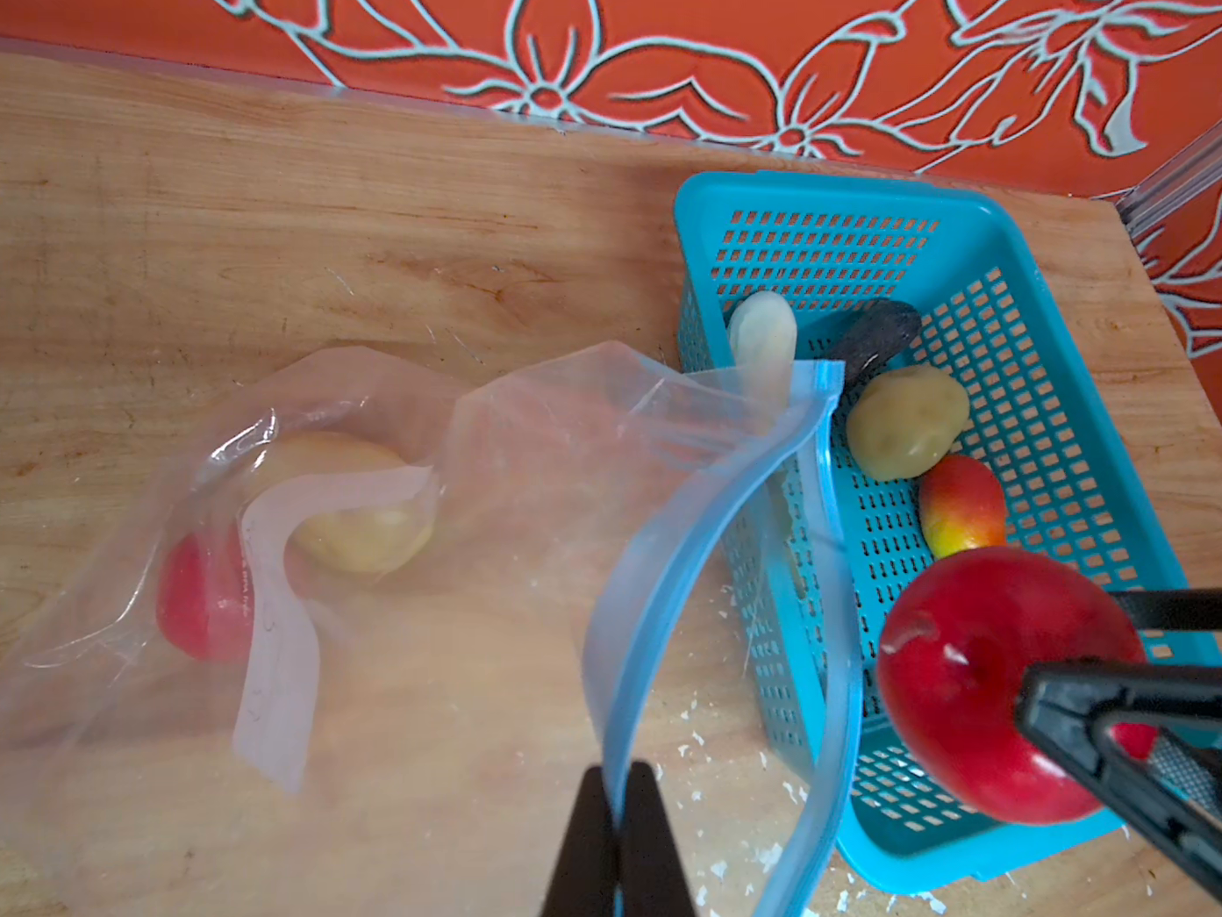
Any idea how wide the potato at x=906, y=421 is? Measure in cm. 6.7 centimetres
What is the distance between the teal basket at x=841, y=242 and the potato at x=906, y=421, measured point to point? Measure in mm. 125 millimetres
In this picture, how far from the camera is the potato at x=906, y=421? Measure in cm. 39.7 centimetres
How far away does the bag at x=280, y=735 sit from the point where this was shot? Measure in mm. 291 millimetres
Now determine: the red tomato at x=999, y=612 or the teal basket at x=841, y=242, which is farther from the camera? the teal basket
